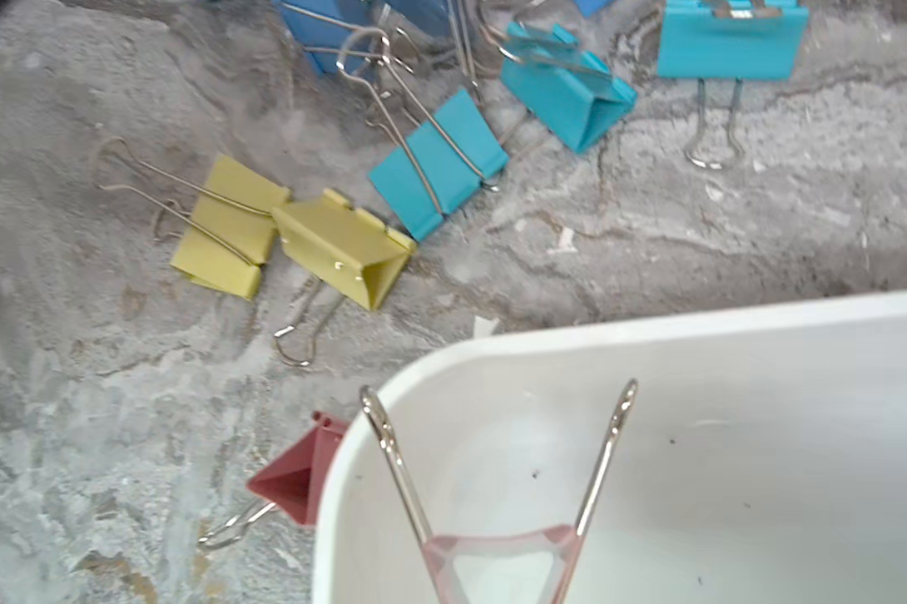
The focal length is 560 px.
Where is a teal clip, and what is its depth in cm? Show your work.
Position in the image: (562, 81)
Edges: (507, 29), (610, 127)
Size in pixels = sqrt((610 - 507)**2 + (127 - 29)**2) = 142 px
True size ~ 5.8 cm
Depth = focal length * true size / size in pixels = 560 * 5.8 / 142 = 22.9 cm
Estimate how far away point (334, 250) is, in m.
0.222
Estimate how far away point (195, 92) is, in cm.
29.3
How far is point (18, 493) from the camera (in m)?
0.258
